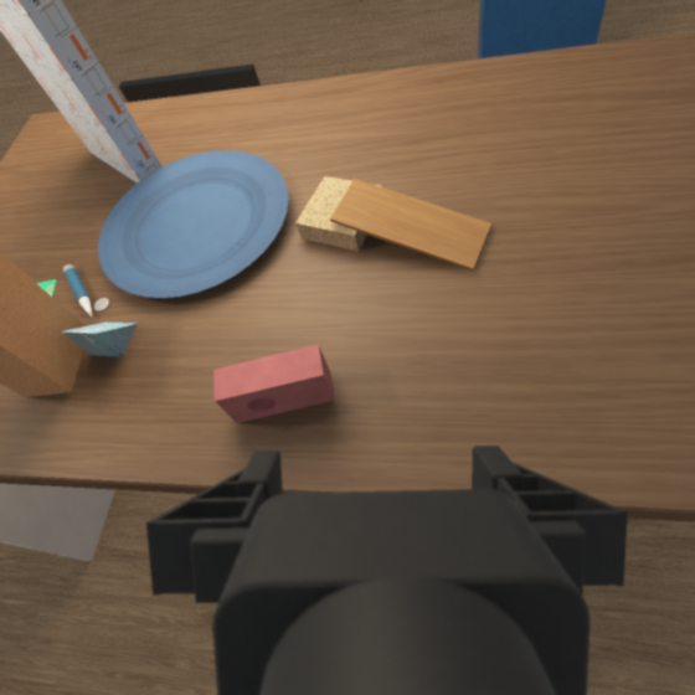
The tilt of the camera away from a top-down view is 32°.
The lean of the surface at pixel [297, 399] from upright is 0°.
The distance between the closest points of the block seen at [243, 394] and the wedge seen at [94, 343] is 145 millimeters.
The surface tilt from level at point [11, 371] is 90°.
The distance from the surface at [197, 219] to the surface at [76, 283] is 161 millimeters.
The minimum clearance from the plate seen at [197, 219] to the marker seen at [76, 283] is 30 millimeters.
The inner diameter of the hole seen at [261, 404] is 25 millimeters.
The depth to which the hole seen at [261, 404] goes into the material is 9 millimeters.
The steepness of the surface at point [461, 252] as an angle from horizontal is 11°.
